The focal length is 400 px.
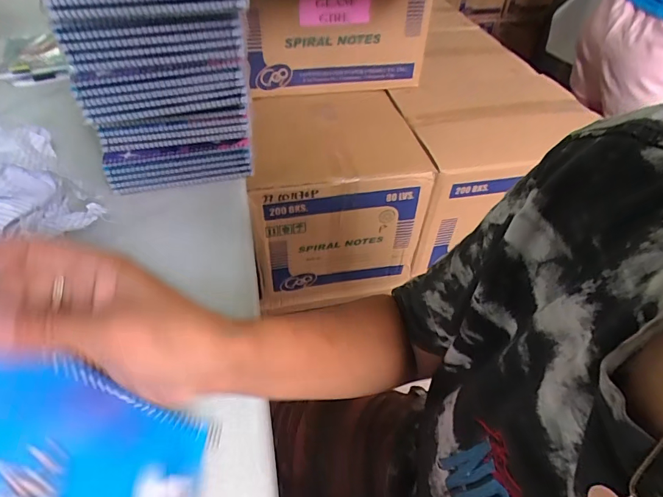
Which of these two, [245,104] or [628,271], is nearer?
[628,271]

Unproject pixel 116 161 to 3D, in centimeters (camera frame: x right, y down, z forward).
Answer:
(-29.2, -11.8, 54.7)

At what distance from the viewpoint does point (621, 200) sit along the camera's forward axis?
19.6cm

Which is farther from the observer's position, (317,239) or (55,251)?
(317,239)

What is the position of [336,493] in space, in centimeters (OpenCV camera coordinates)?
(0.5, 28.8, 47.5)

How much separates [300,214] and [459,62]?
2.110 feet

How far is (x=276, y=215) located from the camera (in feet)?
2.269

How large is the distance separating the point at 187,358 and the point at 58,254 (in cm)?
8.3

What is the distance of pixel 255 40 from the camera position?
759mm

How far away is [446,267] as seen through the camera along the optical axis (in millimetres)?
305

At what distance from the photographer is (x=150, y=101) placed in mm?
490

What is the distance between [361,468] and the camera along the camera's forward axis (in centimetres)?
46.8

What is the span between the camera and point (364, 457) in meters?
0.470

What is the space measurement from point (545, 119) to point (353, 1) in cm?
47.7

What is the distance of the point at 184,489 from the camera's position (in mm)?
255

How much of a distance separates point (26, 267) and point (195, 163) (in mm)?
390

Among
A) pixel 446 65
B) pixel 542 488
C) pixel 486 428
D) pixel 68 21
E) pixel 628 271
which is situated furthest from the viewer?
pixel 446 65

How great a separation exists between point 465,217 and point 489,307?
0.565 m

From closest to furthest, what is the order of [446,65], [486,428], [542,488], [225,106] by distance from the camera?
1. [542,488]
2. [486,428]
3. [225,106]
4. [446,65]

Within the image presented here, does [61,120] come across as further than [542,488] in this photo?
Yes

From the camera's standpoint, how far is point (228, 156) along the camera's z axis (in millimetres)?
572

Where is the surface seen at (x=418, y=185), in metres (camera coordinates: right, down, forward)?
(0.153, -0.111, 0.712)

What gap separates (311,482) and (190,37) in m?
0.548
